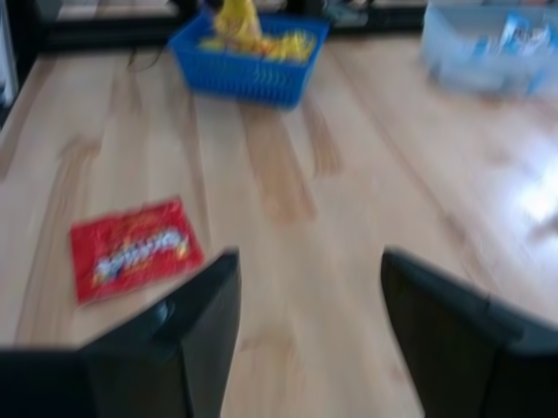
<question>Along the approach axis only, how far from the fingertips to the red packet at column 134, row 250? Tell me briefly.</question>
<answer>Approximately 14.2 centimetres.</answer>
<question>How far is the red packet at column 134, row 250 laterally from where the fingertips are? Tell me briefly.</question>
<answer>Just about 11.7 centimetres left.</answer>
